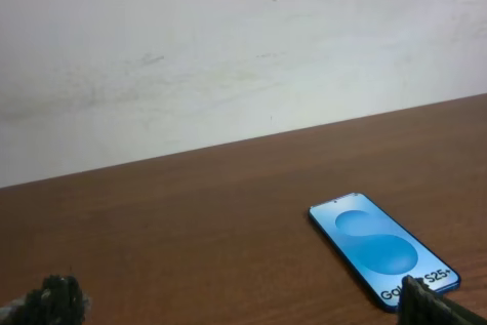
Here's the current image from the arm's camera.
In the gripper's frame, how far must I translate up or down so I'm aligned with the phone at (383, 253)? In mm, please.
It's 134 mm down in the gripper's frame.
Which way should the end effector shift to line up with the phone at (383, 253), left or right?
Right, that's it.
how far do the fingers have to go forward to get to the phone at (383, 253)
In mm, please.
I'd say 186 mm.
